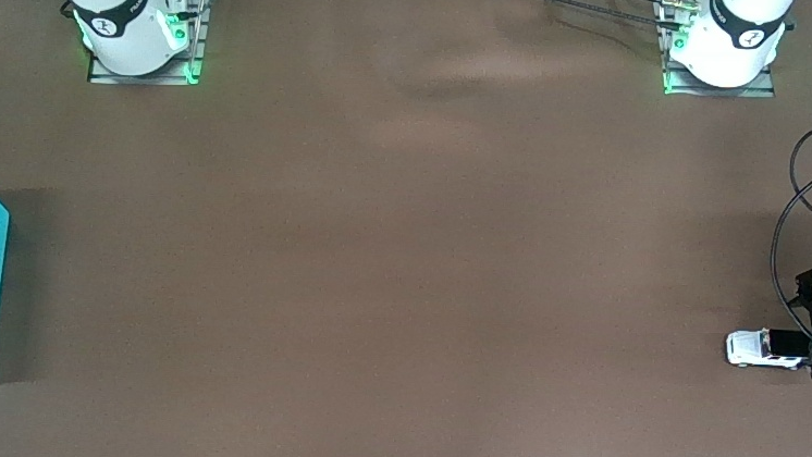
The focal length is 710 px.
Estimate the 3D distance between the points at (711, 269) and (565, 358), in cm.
28.5
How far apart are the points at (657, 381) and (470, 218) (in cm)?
39.1
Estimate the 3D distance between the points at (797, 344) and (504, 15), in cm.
73.8
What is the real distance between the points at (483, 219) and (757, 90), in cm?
54.1
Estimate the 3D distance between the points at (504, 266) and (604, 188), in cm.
22.1
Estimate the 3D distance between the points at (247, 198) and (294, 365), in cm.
30.3
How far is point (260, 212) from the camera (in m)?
1.169
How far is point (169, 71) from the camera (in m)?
1.270
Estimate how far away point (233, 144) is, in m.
1.208
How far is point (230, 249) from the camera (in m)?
1.146
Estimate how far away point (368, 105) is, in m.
1.222
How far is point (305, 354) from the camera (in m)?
1.092
